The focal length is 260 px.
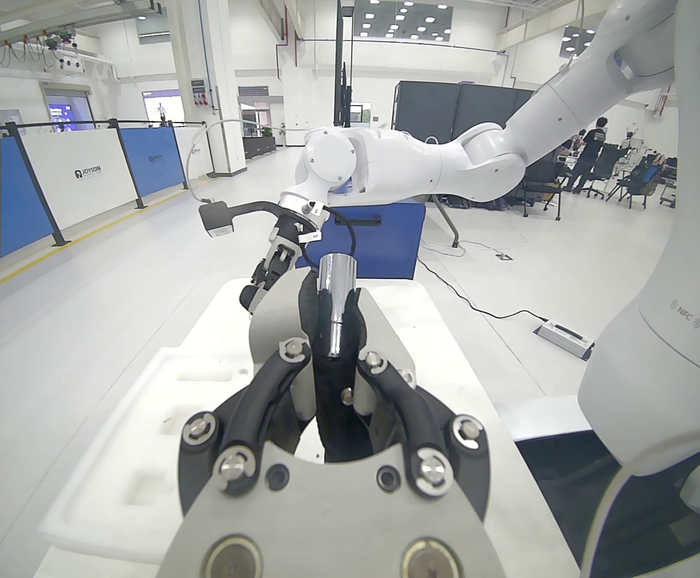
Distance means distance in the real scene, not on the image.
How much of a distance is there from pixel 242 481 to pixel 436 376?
0.494 m

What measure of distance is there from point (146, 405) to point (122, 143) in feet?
14.706

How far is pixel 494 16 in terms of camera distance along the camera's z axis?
5432mm

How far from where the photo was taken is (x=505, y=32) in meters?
5.527

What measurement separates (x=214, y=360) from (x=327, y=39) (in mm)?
8052

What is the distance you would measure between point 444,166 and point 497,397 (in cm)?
117.0

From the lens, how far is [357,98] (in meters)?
6.069

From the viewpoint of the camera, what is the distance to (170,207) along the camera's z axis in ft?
12.446

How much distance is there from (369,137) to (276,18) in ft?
26.106

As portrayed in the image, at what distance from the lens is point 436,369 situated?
1.649ft

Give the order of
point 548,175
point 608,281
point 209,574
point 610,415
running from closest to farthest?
point 209,574 < point 610,415 < point 608,281 < point 548,175

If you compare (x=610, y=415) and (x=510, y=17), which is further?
(x=510, y=17)

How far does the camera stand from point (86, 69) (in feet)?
14.083

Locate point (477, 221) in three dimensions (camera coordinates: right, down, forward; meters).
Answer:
(1.847, -0.936, 3.350)

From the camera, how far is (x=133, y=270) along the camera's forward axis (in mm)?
2123

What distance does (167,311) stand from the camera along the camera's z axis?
5.453ft

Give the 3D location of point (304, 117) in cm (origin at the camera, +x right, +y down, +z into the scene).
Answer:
(-78.2, -452.6, 658.1)

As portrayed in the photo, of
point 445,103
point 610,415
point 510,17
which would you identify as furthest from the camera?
point 510,17

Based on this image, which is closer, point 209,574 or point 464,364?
point 209,574

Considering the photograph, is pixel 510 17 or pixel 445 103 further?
pixel 510 17

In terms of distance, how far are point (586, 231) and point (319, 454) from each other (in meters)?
4.349

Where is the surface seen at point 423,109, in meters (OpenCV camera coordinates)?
(1.139, -2.387, 3.287)

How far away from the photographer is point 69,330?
4.852 feet
